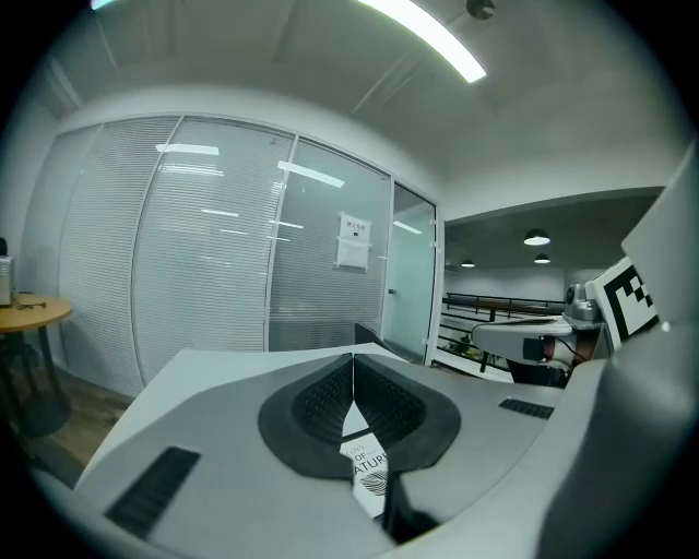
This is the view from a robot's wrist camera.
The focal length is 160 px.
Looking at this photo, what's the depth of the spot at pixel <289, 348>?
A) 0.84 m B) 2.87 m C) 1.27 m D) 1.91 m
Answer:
C) 1.27 m
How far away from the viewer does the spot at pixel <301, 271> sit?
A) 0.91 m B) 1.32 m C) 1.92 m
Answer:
B) 1.32 m
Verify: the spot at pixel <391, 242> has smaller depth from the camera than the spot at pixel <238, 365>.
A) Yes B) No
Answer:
B) No
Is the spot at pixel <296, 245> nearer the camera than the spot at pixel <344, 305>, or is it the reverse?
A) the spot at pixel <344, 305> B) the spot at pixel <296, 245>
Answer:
B) the spot at pixel <296, 245>
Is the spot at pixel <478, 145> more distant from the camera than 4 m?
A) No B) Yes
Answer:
A) No
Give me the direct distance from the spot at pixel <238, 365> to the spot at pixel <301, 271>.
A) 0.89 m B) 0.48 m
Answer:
A) 0.89 m
